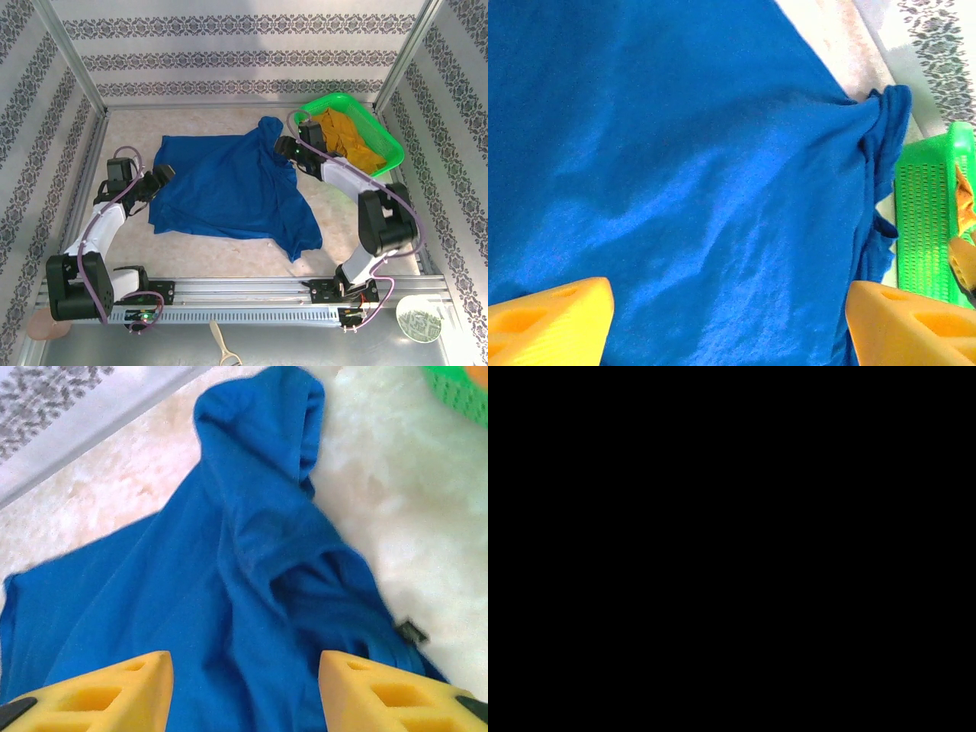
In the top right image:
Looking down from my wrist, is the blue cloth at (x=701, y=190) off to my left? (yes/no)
Yes.

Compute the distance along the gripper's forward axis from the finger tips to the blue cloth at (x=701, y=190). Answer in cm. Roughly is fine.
In the pointing direction, the distance still to close between the jaws and the blue cloth at (x=701, y=190) is 13 cm.

